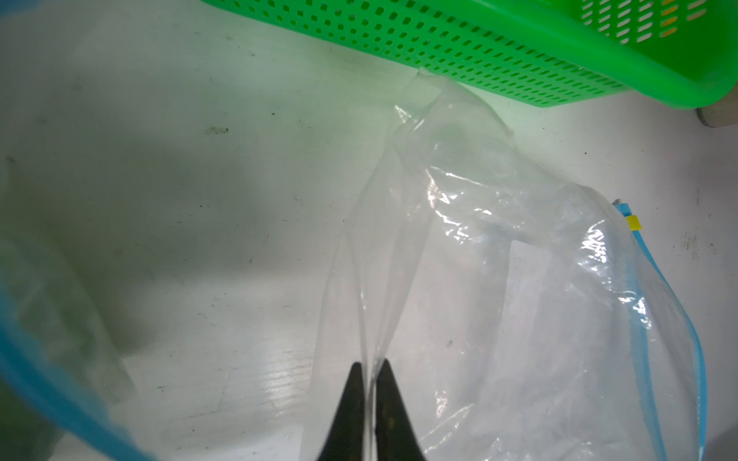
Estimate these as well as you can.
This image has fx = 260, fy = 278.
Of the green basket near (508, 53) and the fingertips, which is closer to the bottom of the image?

the fingertips

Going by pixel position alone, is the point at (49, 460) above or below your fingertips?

below

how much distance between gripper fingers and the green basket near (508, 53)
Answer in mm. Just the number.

171

